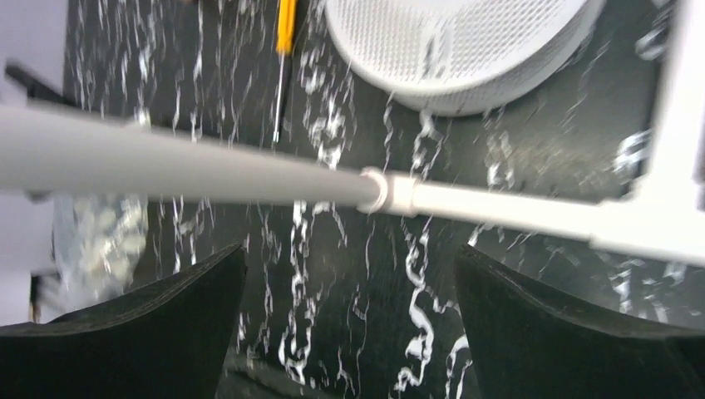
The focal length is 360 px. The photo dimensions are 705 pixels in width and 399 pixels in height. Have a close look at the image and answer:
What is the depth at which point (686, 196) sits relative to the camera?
0.214m

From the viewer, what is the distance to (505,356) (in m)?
0.098

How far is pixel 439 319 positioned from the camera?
0.310m

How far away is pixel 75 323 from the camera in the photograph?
0.068m

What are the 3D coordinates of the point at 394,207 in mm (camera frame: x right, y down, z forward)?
(34, 3, 297)

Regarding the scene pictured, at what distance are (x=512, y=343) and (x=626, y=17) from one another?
27.0 centimetres

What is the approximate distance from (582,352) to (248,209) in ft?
1.291

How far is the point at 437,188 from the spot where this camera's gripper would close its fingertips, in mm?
159

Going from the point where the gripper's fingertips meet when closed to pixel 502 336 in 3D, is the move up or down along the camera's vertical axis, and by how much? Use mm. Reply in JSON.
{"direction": "down", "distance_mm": 18}

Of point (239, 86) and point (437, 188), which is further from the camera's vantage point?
point (239, 86)

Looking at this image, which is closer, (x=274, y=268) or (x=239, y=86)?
(x=274, y=268)

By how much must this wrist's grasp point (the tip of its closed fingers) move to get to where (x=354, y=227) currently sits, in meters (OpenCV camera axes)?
(0.003, 0.004, 0.203)

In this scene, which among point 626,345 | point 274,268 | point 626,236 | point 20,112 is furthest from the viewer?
point 274,268

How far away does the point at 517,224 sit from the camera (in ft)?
0.858

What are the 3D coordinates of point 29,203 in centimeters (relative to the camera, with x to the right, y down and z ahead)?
(-61.0, 0.0, 67.2)

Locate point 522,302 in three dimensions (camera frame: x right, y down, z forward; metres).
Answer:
(0.041, 0.024, 0.088)

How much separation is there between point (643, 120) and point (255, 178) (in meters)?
0.258

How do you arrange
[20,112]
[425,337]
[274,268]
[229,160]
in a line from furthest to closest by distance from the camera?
[274,268], [425,337], [229,160], [20,112]

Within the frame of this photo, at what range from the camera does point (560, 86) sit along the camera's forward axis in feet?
0.874

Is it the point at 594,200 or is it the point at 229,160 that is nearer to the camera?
the point at 229,160

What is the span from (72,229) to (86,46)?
320 mm

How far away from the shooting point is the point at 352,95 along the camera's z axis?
355mm

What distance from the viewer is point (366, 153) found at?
1.137ft

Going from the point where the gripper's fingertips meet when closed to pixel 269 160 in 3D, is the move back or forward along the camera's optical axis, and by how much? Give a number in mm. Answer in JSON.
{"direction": "forward", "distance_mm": 25}

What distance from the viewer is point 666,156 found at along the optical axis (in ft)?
0.715

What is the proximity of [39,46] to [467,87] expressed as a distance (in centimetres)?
79.4

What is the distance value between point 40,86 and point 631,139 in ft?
2.025
